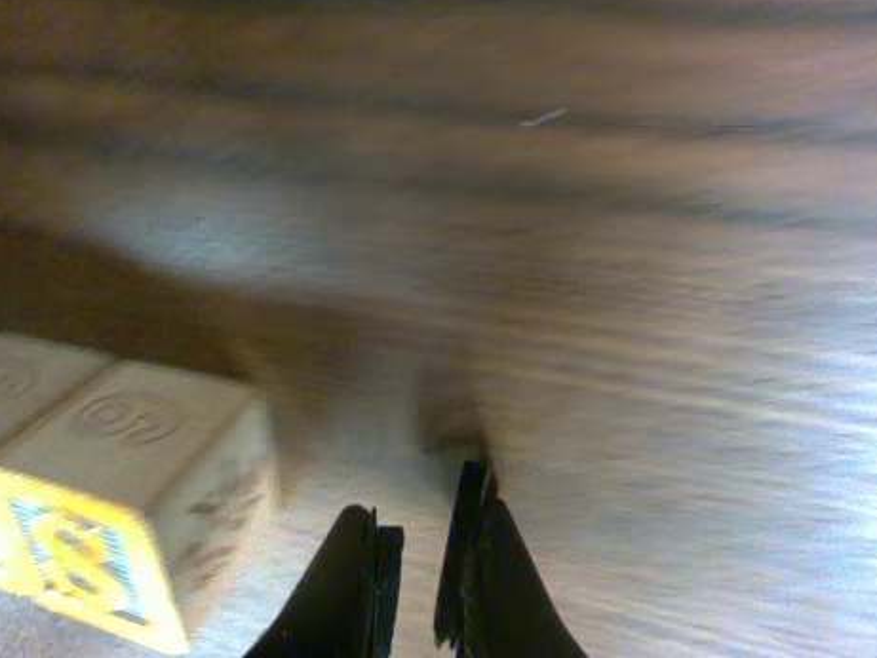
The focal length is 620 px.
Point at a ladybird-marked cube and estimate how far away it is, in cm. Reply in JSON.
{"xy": [136, 480], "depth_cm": 8.6}
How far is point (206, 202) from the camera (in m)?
0.092
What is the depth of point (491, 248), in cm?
8.0
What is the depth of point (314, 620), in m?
0.059
